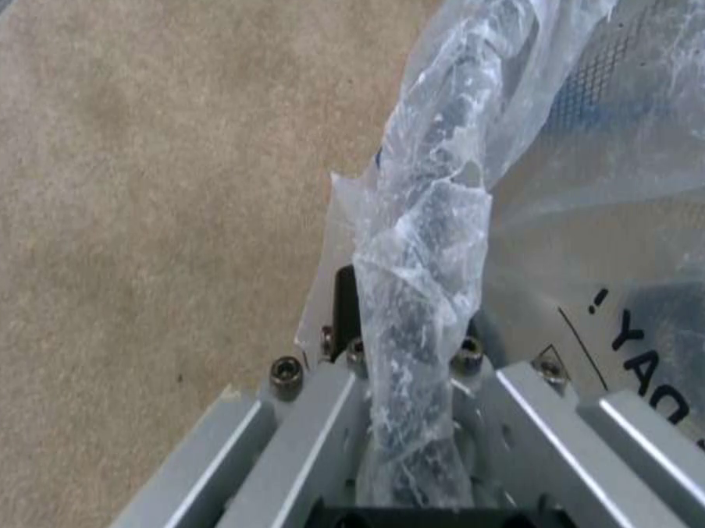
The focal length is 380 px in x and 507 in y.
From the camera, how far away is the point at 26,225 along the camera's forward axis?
1.220ft

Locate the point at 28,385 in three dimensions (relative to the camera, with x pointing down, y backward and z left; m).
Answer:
(0.079, -0.328, 0.279)

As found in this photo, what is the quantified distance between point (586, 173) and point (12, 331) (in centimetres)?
45.1

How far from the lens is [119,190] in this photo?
1.315ft

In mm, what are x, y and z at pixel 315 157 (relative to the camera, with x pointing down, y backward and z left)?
(-96, -460, 44)

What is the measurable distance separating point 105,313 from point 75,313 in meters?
0.025

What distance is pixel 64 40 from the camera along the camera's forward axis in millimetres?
450

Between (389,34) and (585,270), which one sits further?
(389,34)

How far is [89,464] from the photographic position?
12.51 inches

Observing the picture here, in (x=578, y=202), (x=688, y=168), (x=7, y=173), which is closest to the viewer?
(x=688, y=168)

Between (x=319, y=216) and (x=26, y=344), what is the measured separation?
28.7cm

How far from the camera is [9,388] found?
1.066ft

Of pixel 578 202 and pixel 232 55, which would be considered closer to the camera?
pixel 578 202

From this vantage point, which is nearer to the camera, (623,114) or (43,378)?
(623,114)

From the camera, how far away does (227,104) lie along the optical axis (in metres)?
0.462

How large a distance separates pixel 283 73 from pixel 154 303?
268 mm

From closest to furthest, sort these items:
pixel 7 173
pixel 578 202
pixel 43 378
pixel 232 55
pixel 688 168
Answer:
pixel 688 168, pixel 578 202, pixel 43 378, pixel 7 173, pixel 232 55

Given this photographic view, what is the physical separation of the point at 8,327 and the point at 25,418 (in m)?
0.067

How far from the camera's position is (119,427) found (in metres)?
0.330

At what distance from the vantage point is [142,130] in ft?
1.411

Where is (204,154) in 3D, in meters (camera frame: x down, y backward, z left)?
(-0.094, -0.434, 0.168)

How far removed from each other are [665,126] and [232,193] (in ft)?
1.233

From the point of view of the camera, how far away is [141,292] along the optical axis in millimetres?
371
